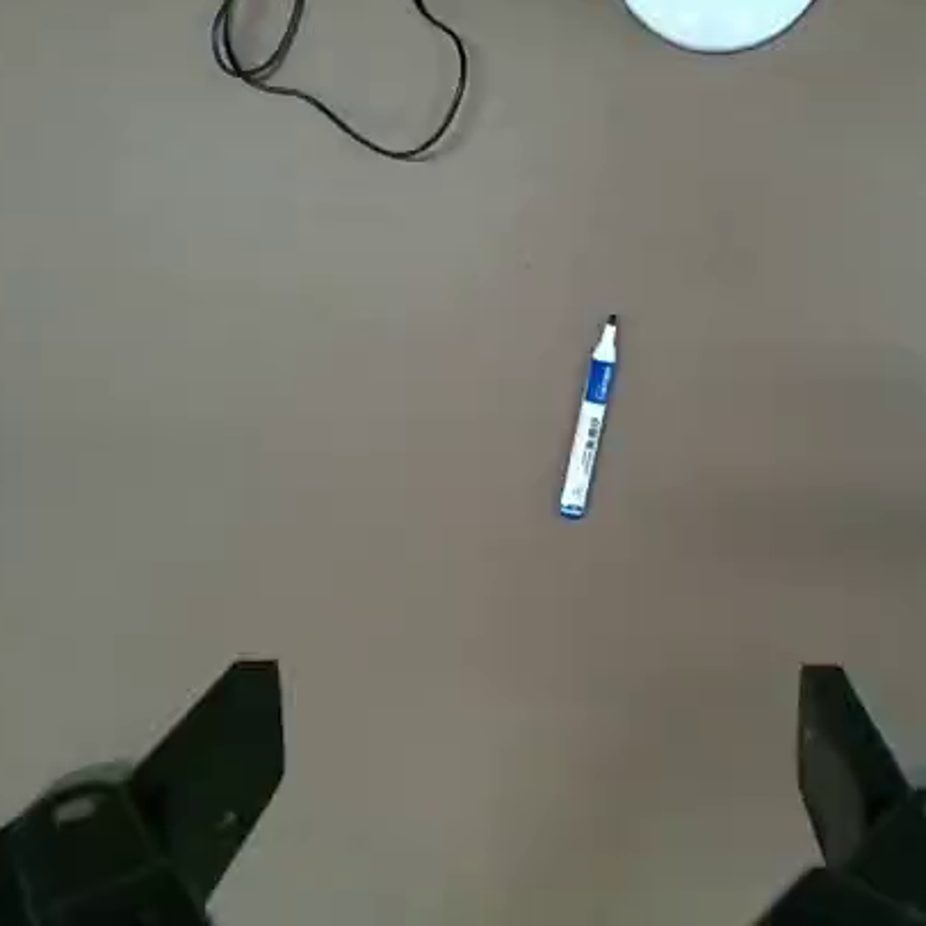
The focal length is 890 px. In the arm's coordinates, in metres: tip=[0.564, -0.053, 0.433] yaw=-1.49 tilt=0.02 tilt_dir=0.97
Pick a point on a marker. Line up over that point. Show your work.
Marker: pixel (600, 366)
Going straight down, the gripper lands at: (601, 396)
Offset right in the picture ≈ 0.000 m
Offset up in the picture ≈ 0.019 m
Picture right, in the arm's axes = (cos(yaw), sin(yaw)) = (cos(-1.49), sin(-1.49)) = (0.081, -0.997)
Picture up, in the arm's axes = (-sin(yaw), cos(yaw)) = (0.997, 0.081)
Move = offset right * picture right + offset up * picture up = 0.000 * (0.081, -0.997) + 0.019 * (0.997, 0.081) = (0.019, 0.002) m
New position = tip + move = (0.564, -0.053) + (0.019, 0.002) = (0.583, -0.051) m
Length of the move = sqrt(0.019^2 + 0.002^2) = 0.019 m
Lined up to begin with (within 0.02 m)? 0.019 < 0.02, so yes
